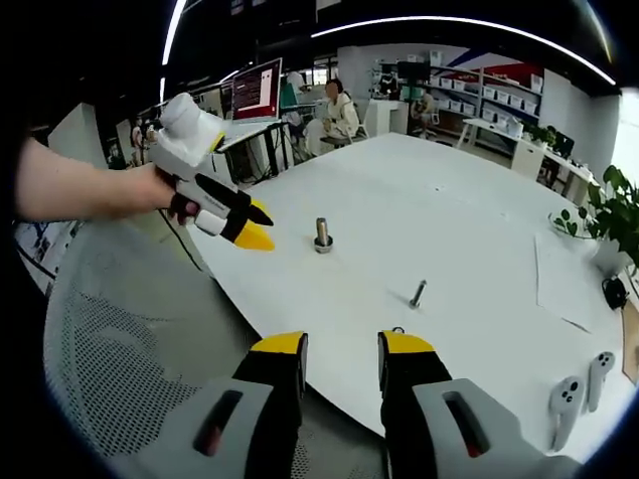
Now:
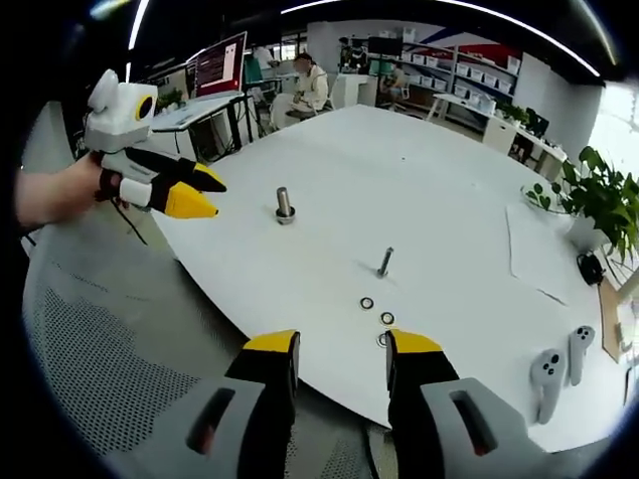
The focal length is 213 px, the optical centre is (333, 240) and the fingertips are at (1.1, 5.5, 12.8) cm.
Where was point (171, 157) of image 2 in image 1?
[231, 189]
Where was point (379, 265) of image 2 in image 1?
[412, 296]
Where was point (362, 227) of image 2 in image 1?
[396, 259]
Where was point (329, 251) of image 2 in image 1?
[364, 280]
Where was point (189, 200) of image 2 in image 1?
[254, 235]
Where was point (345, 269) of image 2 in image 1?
[378, 299]
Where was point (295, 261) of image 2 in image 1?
[331, 289]
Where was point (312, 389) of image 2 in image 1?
[328, 403]
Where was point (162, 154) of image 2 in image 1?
[224, 185]
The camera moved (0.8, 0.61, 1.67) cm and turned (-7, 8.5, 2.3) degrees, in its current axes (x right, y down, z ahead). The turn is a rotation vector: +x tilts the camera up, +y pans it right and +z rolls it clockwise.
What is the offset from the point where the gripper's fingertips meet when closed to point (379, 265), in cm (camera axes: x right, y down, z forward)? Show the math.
Same point in image 1: (412, 296)
Lens distortion: small
With the camera's turn undone = (412, 296) rotated by (7, -8.5, -2.3) degrees = (378, 265)
Shift in x = 378 - 379 = -1 px, too small to triangulate
Depth ≈ 32.3 cm
Right of the camera ≈ 7.2 cm
Down from the camera ≈ 3.8 cm
Offset = (right, down, depth) - fingertips = (7.2, 3.8, 32.3) - (1.1, 5.5, 12.8) = (6.1, -1.7, 19.5) cm
Is that point where the fingertips would close? no
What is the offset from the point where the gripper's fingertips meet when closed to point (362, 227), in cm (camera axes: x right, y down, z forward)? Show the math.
Same point in image 1: (396, 259)
Lens distortion: small
With the camera's turn undone = (396, 259) rotated by (7, -8.5, -2.3) degrees = (363, 231)
Shift in y = 231 - 227 = 4 px, too small to triangulate
Depth ≈ 37.6 cm
Right of the camera = (x - centre x) · depth / focal length = (362 - 333) · 37.6 / 213 = 5.1 cm
Down from the camera = (y - centre y) · depth / focal length = (227 - 240) · 37.6 / 213 = -2.3 cm
Offset = (right, down, depth) - fingertips = (5.1, -2.3, 37.6) - (1.1, 5.5, 12.8) = (4.0, -7.8, 24.8) cm
Is that point where the fingertips would close? no
